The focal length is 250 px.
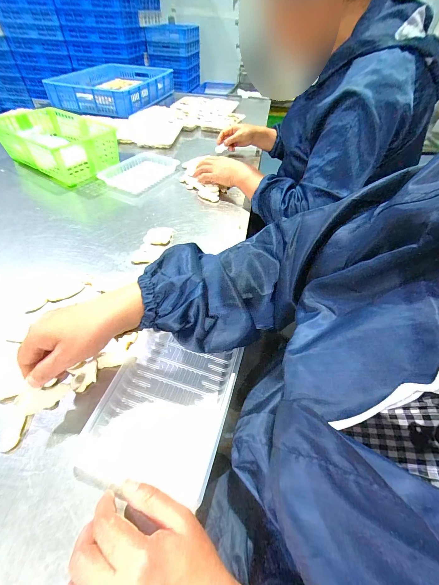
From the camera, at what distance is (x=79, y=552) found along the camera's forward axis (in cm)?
19.9

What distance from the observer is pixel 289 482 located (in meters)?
0.17

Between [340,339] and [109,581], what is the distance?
0.832 ft

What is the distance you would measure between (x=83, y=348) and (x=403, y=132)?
69.6cm

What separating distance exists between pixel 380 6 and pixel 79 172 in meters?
0.75

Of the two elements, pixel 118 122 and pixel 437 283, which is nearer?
pixel 437 283

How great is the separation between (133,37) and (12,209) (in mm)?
2181

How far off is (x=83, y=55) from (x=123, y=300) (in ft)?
8.74

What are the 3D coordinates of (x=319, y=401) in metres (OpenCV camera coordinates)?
(0.072, 0.078, 0.179)

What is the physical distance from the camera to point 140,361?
1.149 ft

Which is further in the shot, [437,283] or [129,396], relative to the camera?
[129,396]

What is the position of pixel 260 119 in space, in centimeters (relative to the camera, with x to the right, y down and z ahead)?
(22.5, -96.2, 138.4)

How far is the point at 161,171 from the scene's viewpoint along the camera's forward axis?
2.535 ft

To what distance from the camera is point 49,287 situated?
16.90 inches

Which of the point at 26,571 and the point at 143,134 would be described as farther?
the point at 143,134

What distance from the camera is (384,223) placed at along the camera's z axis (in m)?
0.19

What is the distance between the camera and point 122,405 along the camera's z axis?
314 millimetres

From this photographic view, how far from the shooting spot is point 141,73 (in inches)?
50.55

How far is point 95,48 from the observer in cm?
188.6

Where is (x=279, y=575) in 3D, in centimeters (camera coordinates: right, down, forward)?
(6.3, 30.0, 26.5)

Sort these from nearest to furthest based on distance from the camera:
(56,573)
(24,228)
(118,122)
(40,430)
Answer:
(56,573) → (40,430) → (24,228) → (118,122)

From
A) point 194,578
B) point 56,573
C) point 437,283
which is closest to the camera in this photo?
point 437,283

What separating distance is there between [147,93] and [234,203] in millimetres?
836
